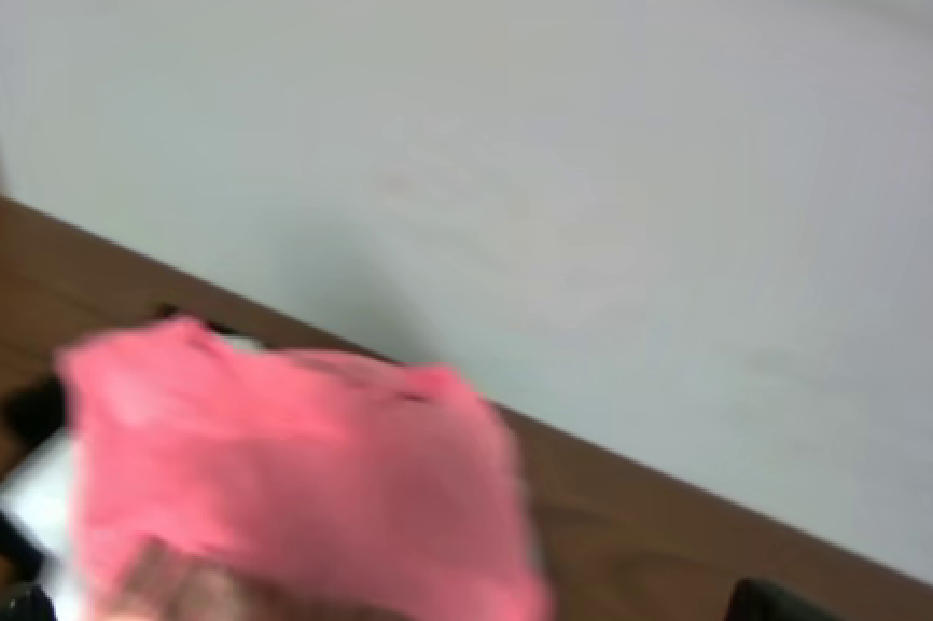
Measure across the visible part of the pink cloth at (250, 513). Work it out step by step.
True span ≈ 25.0 cm
Endpoints: (81, 481), (532, 567)
Span in the image = √((532 − 81)² + (567 − 481)²) = 459 px
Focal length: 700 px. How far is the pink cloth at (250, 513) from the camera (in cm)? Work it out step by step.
Depth = focal length × true span / span in the image = 700 × 25.0 / 459 = 38.1 cm
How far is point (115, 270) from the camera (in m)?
0.60
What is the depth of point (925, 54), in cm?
32.6
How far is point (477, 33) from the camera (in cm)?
39.2
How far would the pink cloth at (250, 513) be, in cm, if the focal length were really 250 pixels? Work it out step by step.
Depth = focal length × true span / span in the image = 250 × 25.0 / 459 = 13.6 cm
